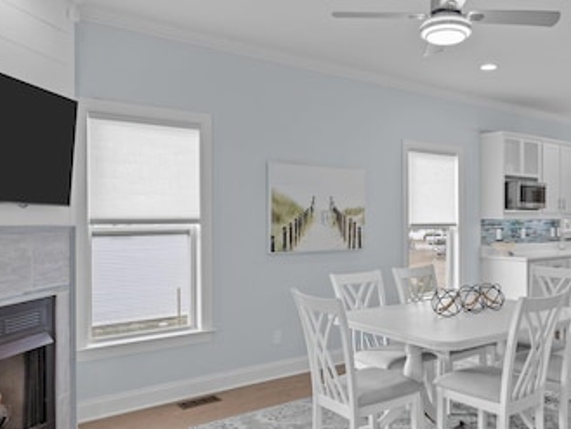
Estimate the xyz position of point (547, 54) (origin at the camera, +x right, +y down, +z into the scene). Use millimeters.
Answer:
(2252, -1378, 4560)

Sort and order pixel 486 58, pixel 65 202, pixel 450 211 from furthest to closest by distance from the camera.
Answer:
pixel 450 211
pixel 486 58
pixel 65 202

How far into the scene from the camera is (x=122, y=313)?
167 inches

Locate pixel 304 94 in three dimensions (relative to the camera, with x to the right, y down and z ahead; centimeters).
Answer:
(19, -105, 500)

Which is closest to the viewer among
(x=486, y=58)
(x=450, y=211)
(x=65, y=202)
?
(x=65, y=202)

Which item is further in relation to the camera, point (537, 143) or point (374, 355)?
point (537, 143)

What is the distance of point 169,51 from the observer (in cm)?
435

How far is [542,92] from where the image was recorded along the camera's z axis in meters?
5.99

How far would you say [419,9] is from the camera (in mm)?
3638

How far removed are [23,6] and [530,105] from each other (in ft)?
18.0

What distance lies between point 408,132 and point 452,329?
3.06 m

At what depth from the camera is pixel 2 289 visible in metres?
3.29

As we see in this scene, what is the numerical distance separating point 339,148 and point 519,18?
259cm

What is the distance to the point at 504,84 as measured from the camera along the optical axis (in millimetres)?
5660

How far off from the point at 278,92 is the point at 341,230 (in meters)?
1.34

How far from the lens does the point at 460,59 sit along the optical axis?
4856 millimetres

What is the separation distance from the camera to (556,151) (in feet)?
22.3

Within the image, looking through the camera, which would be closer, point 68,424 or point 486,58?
point 68,424

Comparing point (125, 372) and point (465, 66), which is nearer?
point (125, 372)

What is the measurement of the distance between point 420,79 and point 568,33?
68.1 inches

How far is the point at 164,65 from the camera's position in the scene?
433cm

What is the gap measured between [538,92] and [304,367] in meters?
3.94

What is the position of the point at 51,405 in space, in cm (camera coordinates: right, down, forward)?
(-139, 116, 369)
